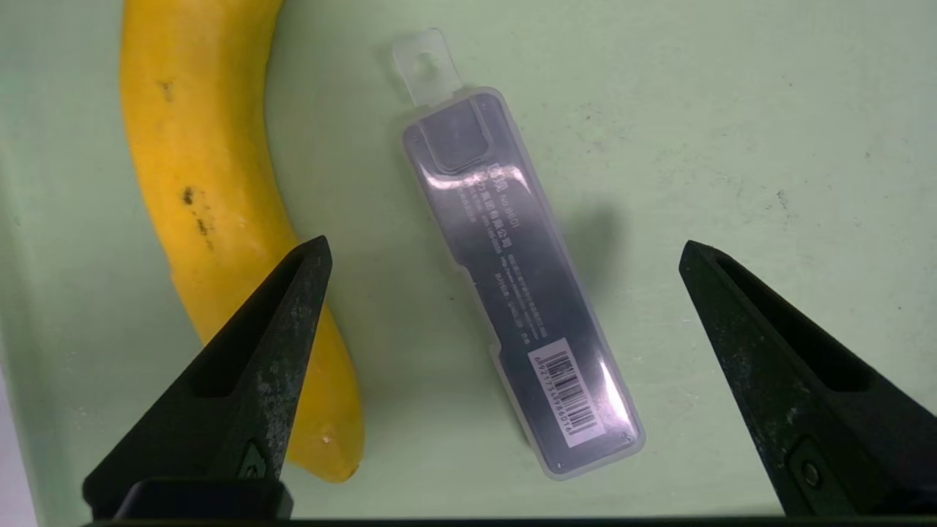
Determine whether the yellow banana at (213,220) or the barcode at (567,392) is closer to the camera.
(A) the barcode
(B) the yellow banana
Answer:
B
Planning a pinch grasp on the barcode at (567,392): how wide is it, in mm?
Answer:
12 mm
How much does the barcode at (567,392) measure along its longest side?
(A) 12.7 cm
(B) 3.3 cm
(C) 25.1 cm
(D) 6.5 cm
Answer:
B
